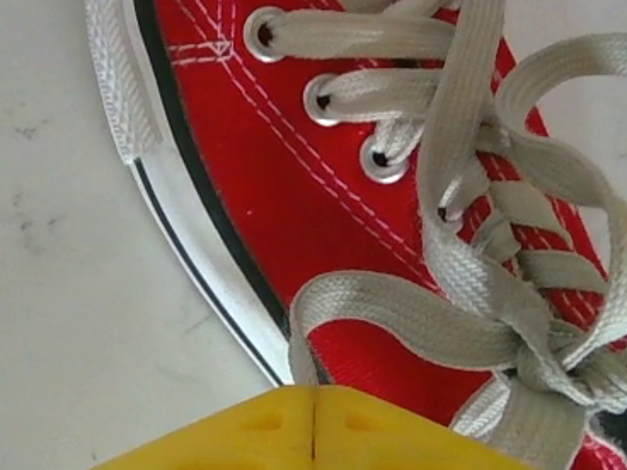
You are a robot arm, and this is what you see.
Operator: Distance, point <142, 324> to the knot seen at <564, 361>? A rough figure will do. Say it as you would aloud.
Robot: eighty-four millimetres
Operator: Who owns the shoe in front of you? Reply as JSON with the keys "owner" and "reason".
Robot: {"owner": null, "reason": "I can't tell who owns the shoe from the photo."}
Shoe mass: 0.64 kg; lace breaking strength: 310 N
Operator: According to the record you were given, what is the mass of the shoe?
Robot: 0.64 kg.
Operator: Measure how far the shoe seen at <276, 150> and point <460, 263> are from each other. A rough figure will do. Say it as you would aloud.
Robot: forty-one millimetres
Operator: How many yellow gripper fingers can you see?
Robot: Two.
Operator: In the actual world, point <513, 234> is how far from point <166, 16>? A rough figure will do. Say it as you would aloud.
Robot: seventy-three millimetres
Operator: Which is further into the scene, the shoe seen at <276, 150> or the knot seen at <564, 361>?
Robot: the shoe
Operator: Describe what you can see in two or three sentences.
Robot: A red canvas shoe with off-white laces and a white rubber sole with dark stripes rests on a pale surface with faint grey marks. The laces are tied, with loops and loose lengths draped over the shoe. The tips of my yellow gripper are at the bottom of the view.
